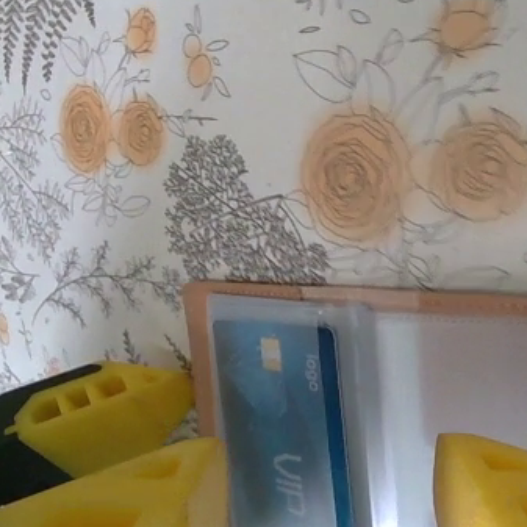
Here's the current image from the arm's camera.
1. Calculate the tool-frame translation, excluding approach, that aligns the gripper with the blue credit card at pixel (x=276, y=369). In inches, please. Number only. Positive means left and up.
0.6, -2.2
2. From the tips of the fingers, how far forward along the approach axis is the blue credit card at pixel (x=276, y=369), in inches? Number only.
3.8
